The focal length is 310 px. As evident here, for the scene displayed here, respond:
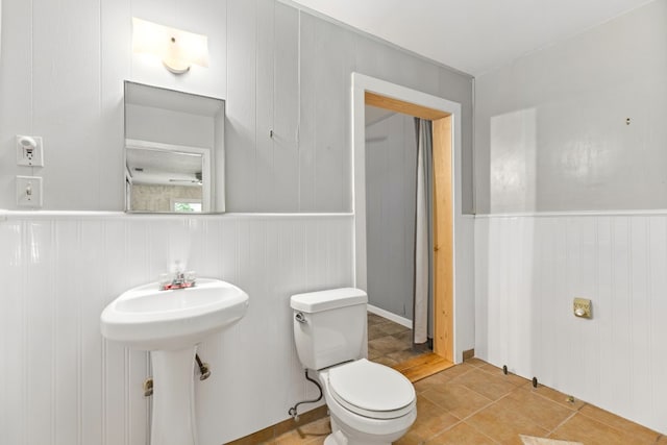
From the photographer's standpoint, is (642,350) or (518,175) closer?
(642,350)

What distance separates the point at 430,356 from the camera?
2.58m

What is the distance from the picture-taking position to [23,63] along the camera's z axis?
1208mm

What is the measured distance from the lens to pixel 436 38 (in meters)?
2.06

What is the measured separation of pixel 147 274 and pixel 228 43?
3.91ft

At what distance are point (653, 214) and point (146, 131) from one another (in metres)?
2.62

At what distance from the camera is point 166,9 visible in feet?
4.75

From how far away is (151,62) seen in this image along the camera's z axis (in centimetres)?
140

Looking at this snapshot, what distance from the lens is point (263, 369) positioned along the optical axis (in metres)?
1.66

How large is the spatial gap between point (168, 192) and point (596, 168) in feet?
7.96

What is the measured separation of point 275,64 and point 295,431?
2.02 metres

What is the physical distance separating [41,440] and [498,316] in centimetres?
269

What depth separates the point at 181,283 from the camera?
1383 mm

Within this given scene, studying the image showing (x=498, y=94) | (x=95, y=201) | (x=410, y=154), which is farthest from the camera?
(x=410, y=154)

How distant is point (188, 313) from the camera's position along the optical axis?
103 centimetres

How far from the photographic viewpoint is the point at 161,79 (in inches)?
56.0

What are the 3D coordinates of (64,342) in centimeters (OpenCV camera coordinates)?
(-108, 48, 125)

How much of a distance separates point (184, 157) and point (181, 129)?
133 mm

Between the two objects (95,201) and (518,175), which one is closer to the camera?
(95,201)

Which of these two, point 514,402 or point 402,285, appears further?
point 402,285

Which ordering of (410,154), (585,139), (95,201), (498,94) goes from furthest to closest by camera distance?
(410,154) > (498,94) > (585,139) > (95,201)

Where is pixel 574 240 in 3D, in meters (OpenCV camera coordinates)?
(1.55, 0.11, 2.01)

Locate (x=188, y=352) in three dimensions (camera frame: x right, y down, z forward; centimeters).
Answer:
(-57, 51, 123)
